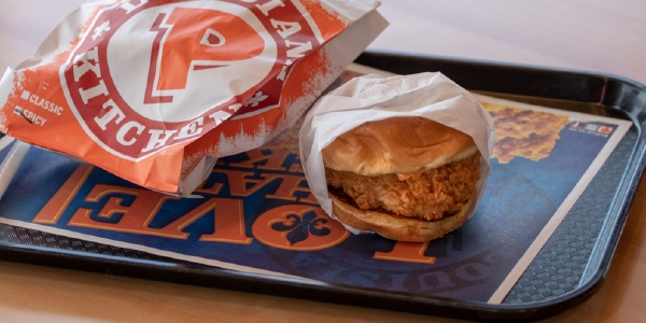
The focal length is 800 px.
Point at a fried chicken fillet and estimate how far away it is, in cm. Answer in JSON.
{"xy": [403, 178], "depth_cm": 55.1}
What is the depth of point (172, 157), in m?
0.577
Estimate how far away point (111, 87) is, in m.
0.627
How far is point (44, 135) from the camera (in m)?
0.625
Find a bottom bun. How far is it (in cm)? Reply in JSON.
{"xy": [398, 222], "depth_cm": 56.6}
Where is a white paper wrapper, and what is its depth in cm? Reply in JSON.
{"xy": [392, 104], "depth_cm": 58.0}
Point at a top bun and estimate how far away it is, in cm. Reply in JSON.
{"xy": [397, 146], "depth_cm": 55.3}
